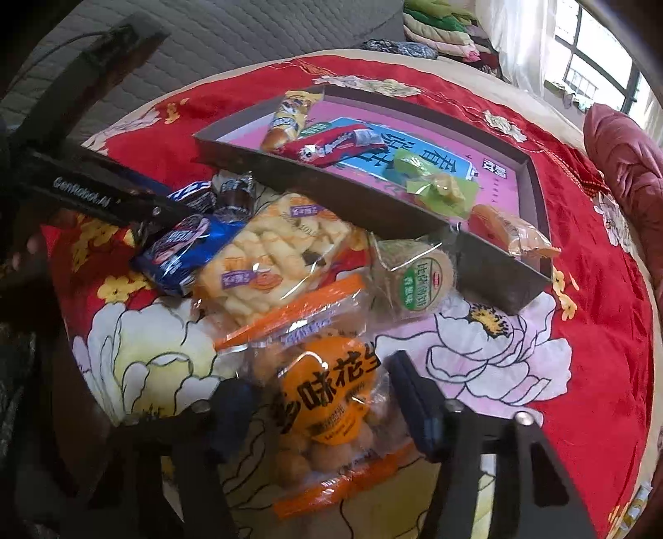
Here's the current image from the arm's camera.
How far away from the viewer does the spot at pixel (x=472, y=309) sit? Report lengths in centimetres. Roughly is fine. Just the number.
13
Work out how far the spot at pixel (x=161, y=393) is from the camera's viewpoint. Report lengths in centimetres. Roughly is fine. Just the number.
9
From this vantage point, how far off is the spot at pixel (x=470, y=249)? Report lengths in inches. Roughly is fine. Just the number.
5
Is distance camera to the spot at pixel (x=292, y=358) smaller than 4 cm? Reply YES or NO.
NO
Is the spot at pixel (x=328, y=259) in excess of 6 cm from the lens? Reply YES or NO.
YES
